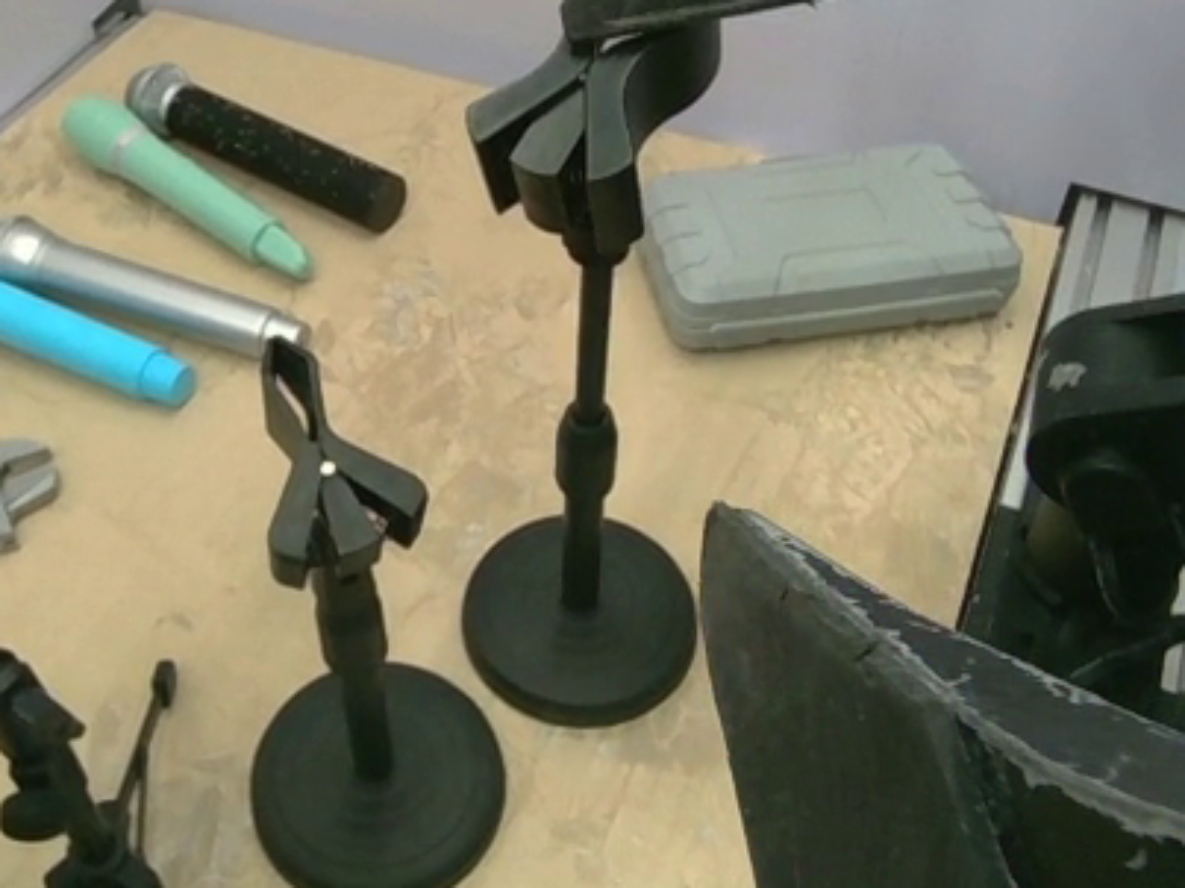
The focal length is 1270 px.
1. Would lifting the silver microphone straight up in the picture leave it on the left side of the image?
Yes.
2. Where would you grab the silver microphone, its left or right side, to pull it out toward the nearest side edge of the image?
Left.
